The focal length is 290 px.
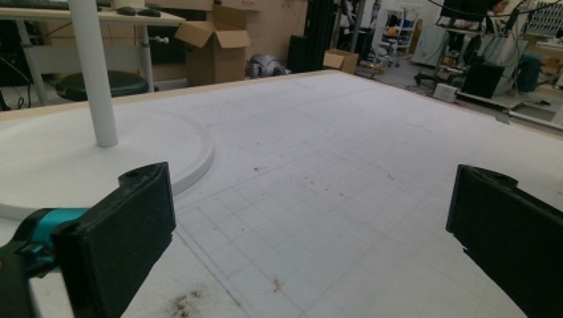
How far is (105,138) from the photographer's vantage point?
0.280 m

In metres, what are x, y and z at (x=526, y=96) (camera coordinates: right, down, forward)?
(2.811, -0.727, 3.284)

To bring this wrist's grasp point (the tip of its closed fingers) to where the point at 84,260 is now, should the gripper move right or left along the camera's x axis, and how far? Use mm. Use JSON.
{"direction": "left", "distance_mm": 46}

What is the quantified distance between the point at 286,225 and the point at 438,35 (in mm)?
4156

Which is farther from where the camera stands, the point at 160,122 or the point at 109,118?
the point at 160,122

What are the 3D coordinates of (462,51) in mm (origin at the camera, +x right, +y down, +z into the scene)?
(2074, -1243, 3277)

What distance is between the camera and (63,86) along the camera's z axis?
103.8 cm

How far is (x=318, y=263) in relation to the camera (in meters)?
0.202

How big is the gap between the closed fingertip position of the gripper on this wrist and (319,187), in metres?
0.176

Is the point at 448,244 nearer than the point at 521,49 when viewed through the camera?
Yes

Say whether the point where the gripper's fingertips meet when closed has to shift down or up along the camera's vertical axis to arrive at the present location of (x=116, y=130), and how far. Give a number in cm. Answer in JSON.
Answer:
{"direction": "up", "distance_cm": 3.7}

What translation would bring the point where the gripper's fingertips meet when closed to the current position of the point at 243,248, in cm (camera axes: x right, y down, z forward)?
(-3.7, 5.6, 9.2)

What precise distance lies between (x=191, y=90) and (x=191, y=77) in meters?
2.207

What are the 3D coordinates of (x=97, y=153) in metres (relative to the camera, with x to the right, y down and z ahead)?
(-0.176, -0.006, 0.274)

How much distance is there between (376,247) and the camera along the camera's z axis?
223 millimetres

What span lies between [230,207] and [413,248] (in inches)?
5.97

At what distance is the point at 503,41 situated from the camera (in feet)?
9.689

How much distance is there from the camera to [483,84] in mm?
3024

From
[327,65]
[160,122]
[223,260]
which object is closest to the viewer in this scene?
[223,260]

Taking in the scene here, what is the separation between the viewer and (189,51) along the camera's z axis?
244.7 centimetres

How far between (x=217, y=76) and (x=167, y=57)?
582mm

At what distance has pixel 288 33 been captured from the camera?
330.5 cm

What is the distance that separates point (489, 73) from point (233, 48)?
2630 mm

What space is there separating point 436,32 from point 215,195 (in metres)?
4.169

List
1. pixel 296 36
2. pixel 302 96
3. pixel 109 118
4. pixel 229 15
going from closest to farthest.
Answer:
pixel 109 118 → pixel 302 96 → pixel 229 15 → pixel 296 36

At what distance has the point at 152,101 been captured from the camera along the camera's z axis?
440 millimetres

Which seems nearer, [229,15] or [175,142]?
[175,142]
